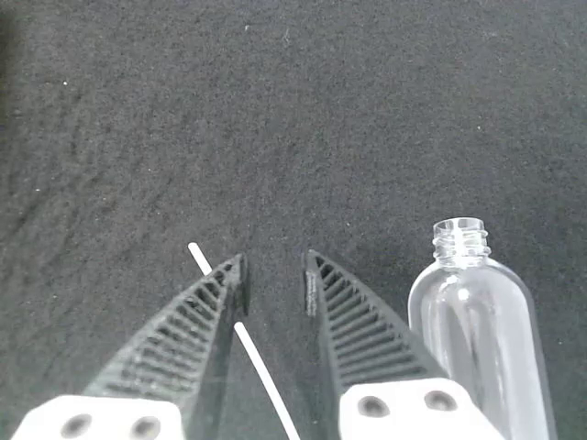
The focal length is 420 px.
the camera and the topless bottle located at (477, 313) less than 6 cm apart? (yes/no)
No.
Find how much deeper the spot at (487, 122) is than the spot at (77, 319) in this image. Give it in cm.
Around 3 cm.
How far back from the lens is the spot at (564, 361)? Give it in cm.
Around 16 cm.
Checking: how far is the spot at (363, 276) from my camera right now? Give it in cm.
Around 17 cm.
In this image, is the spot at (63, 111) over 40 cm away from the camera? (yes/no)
No.
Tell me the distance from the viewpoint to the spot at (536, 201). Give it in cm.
Around 19 cm.
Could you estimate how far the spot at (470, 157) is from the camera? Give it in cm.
Around 19 cm.
